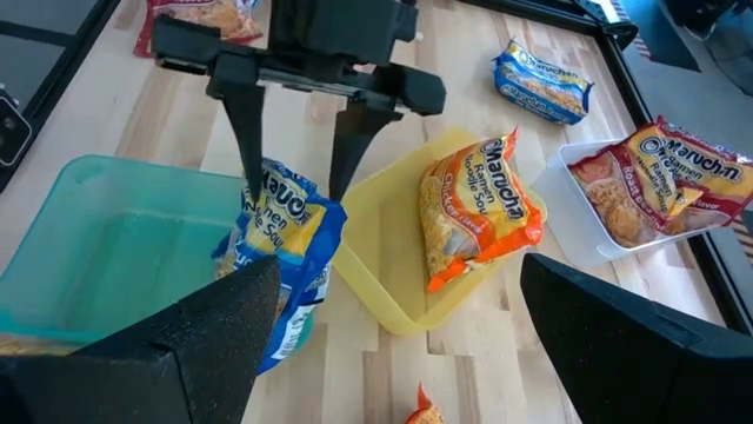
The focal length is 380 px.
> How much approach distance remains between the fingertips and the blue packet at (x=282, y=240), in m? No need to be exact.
About 0.11 m
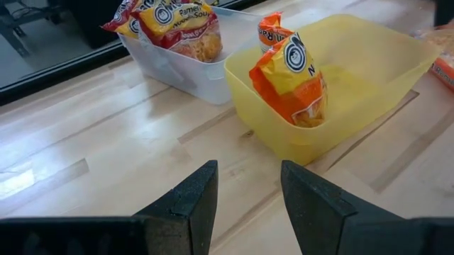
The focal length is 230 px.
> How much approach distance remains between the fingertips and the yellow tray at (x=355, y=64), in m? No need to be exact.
About 0.22 m
